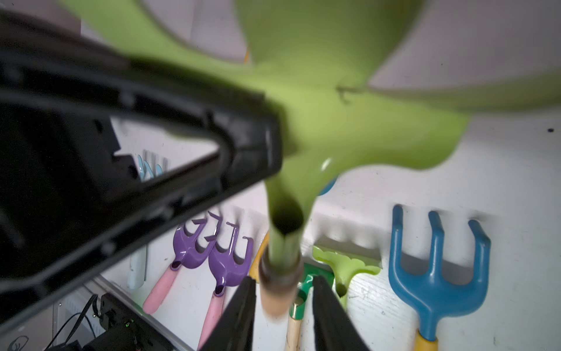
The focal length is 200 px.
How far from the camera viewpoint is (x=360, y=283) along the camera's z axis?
221mm

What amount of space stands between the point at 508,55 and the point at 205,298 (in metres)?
0.439

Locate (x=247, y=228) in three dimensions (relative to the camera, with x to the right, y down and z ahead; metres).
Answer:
(-0.045, 0.069, 0.272)

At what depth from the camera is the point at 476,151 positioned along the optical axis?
0.177 meters

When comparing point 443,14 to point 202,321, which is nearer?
point 443,14

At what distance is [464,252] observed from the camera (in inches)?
7.29

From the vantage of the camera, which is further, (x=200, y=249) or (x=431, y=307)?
(x=200, y=249)

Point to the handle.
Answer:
(277, 291)

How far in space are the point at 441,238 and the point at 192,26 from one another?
38.8cm

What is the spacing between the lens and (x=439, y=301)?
0.581 ft

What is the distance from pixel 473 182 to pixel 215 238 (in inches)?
11.96

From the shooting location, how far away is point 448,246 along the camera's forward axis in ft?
0.622

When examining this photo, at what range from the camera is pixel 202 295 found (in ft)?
1.023

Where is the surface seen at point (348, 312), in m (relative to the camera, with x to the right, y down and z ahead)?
(0.080, 0.150, 0.228)

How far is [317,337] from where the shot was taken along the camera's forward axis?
0.081m

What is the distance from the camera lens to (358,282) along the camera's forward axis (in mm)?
222

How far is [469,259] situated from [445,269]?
0.022 metres
